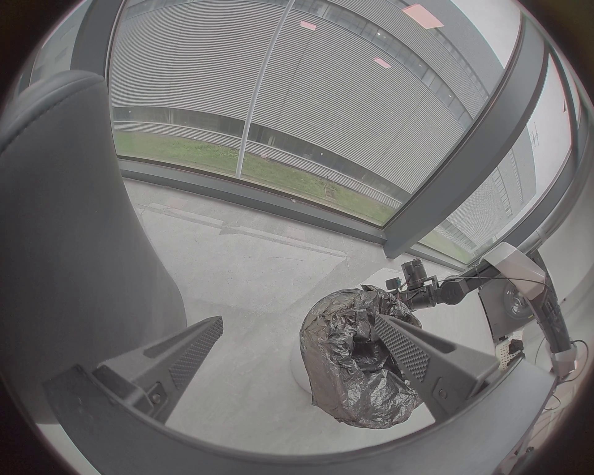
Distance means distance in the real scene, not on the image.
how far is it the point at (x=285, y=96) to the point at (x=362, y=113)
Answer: 9.4 inches
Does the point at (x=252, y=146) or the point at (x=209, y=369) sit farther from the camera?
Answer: the point at (x=252, y=146)
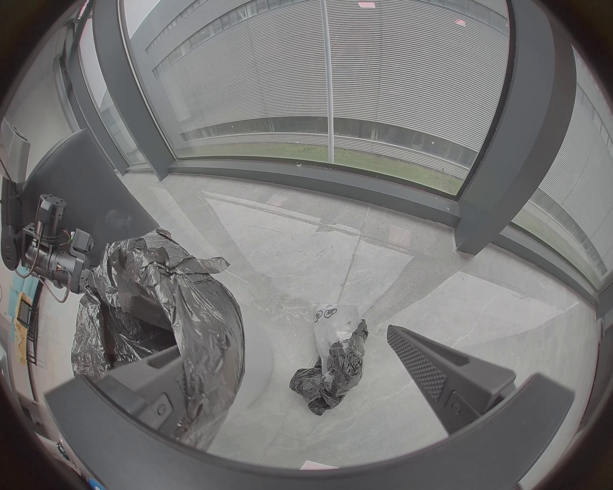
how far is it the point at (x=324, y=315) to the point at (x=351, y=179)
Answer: 15.1 inches
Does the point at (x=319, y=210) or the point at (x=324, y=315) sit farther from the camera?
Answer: the point at (x=319, y=210)
